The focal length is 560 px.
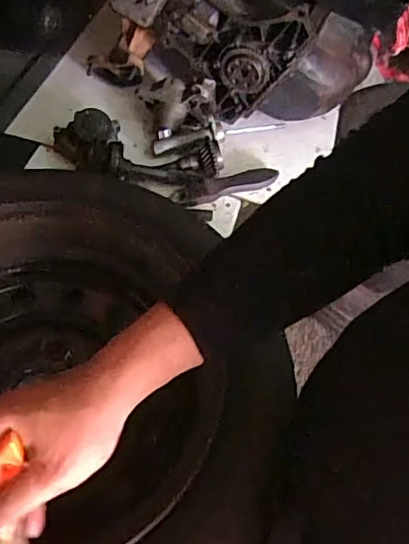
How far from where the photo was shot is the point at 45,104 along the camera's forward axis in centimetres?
99.0

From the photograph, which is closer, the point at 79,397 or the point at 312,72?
the point at 79,397

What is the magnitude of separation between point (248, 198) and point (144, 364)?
583 mm

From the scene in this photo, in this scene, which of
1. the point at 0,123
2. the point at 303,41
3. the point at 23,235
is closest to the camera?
the point at 23,235

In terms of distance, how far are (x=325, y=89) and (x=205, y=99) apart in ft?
0.676

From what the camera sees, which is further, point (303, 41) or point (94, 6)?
point (94, 6)

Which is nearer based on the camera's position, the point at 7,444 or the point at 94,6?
the point at 7,444

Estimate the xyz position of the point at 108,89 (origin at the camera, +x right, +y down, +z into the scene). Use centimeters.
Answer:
(-18.3, -34.8, 103.5)

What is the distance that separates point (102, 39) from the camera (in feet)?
3.429

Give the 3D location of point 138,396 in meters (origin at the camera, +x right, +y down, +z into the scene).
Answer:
(-0.044, 0.083, 0.382)

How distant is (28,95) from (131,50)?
0.205m

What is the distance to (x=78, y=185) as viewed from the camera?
698mm

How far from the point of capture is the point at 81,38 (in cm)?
103.2

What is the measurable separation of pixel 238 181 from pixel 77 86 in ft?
1.216

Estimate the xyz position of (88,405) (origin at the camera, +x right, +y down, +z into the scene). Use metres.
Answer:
(-0.074, 0.084, 0.362)

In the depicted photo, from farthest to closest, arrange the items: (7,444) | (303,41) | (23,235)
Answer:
(303,41)
(23,235)
(7,444)

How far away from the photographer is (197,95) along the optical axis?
95.2 cm

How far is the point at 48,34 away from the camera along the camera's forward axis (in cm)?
99.8

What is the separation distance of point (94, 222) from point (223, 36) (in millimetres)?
410

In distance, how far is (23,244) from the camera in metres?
0.667

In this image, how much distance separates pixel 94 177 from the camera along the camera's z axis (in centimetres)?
71.5

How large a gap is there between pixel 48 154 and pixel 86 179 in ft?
0.897

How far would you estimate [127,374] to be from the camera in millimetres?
373
